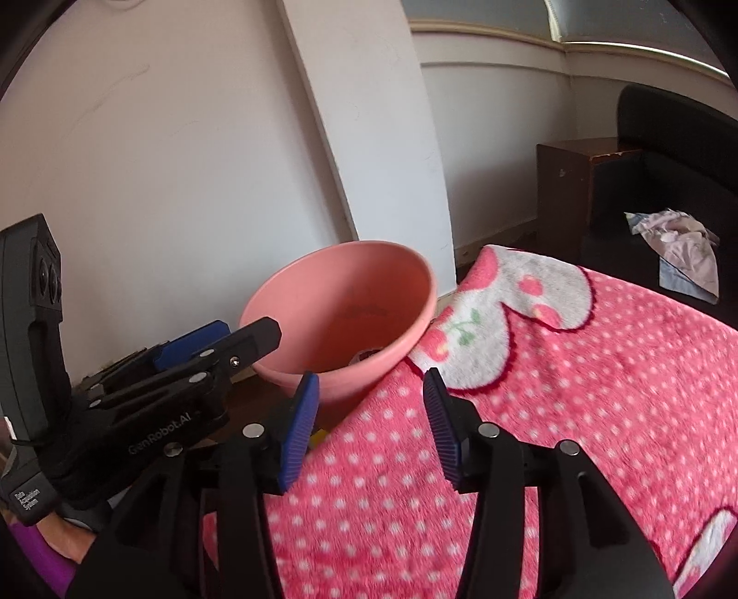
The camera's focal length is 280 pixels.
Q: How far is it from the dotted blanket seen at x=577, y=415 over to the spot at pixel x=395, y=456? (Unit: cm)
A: about 14.4 cm
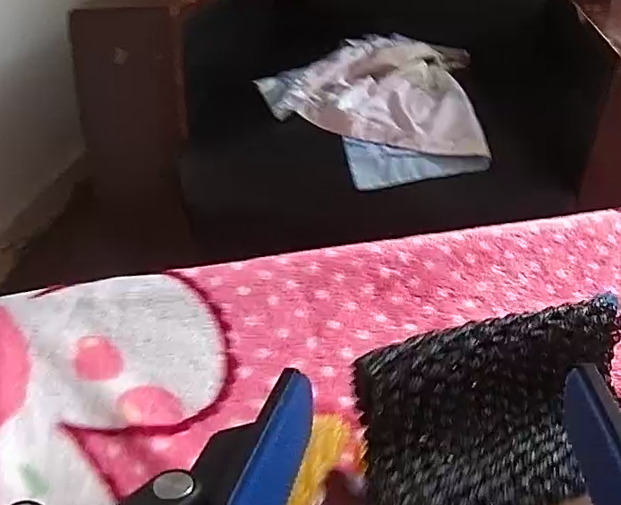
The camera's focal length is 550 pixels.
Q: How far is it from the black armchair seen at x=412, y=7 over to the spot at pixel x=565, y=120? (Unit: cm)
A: about 44.1 cm
